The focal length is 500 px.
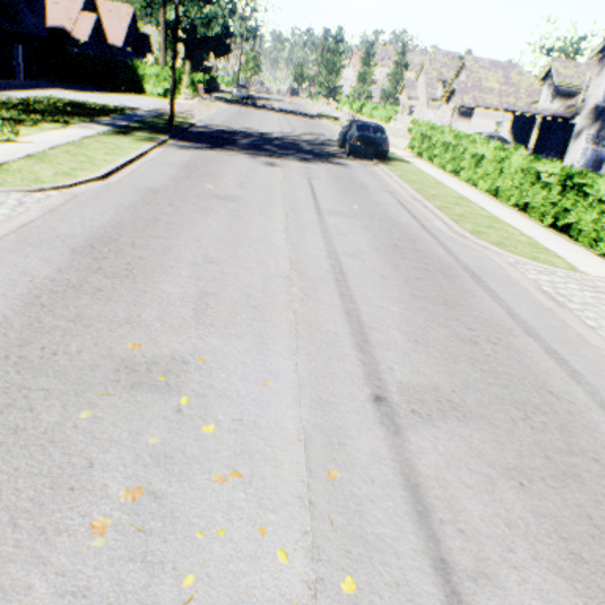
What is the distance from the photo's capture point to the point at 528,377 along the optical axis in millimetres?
6100

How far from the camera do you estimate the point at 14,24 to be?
101 feet

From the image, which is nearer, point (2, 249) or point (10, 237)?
point (2, 249)

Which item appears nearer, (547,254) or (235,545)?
(235,545)

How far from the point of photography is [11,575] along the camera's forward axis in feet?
9.54

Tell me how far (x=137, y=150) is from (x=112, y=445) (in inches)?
541

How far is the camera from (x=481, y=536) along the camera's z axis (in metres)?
3.71

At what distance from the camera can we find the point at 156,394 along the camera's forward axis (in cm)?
467

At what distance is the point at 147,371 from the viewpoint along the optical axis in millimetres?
4995

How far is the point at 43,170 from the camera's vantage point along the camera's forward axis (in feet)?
37.5

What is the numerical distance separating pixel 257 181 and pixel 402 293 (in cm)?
800

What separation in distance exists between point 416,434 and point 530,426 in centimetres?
131

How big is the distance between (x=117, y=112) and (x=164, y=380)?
79.9 ft

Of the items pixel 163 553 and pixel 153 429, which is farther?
pixel 153 429

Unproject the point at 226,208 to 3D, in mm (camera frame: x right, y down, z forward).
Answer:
(-1706, -2115, 11258)

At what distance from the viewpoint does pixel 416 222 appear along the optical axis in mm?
13072

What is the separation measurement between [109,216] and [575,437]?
26.9 feet

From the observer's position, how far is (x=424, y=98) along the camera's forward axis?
6157 centimetres

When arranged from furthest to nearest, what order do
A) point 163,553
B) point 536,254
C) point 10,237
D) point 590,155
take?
1. point 590,155
2. point 536,254
3. point 10,237
4. point 163,553

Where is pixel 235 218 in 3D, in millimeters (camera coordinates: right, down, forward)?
(-1412, -1798, 10636)

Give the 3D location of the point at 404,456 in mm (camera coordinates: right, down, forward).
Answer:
(887, 1332, 4412)

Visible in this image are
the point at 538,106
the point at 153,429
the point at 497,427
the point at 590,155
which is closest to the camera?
the point at 153,429

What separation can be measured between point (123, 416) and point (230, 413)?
3.00 feet
